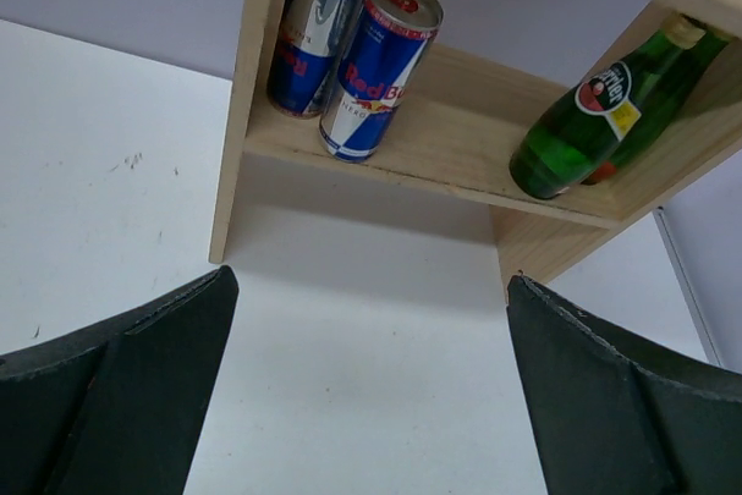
How far should you strafe to line up with the can at (x=400, y=18)? Round it.
Answer:
About 1 cm to the right, I think.
Left of the end effector or right of it, where's the bottle at (x=582, y=128)?
Answer:
Going by the photo, right.
Estimate depth: the bottle at (x=582, y=128). Round it.
Answer:
The camera is 38 cm from the bottle at (x=582, y=128).
how far in front of the tool tip is the can at (x=400, y=18), along the approach
Round it.
Answer:
Still 20 cm.
